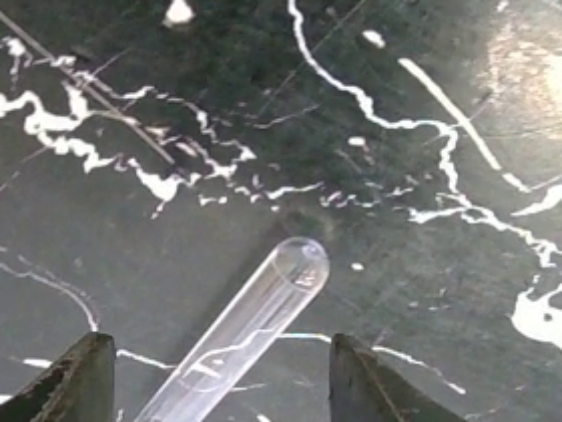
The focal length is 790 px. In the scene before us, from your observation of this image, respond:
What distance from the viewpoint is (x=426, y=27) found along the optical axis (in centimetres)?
13.4

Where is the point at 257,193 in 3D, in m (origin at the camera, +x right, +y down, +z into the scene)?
(-0.005, -0.003, 0.158)

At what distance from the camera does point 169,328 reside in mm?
183

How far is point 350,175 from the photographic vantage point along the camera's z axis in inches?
6.02

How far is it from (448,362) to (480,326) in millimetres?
13

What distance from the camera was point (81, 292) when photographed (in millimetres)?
179

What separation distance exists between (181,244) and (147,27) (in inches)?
1.90

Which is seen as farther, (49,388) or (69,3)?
(69,3)

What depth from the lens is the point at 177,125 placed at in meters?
0.151

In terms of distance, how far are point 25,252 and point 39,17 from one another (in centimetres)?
5.7

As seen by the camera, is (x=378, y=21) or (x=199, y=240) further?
(x=199, y=240)

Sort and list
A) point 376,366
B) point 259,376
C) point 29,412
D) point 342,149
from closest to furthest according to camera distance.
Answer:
point 29,412, point 376,366, point 342,149, point 259,376

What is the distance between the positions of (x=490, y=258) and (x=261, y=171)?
0.162 ft

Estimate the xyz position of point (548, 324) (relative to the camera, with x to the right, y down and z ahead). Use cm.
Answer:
(5.7, 2.4, 16.9)

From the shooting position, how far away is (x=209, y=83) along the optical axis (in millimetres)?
145

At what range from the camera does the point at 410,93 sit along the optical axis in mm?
142

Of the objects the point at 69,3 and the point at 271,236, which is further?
the point at 271,236

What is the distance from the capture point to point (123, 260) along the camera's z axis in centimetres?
17.2

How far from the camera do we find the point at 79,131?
153 millimetres

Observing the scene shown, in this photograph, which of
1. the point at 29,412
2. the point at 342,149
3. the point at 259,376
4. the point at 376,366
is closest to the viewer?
the point at 29,412

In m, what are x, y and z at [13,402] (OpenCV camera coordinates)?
(-0.038, 0.027, 0.107)

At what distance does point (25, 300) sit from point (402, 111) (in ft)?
0.325

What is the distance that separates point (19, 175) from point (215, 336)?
5.7 cm
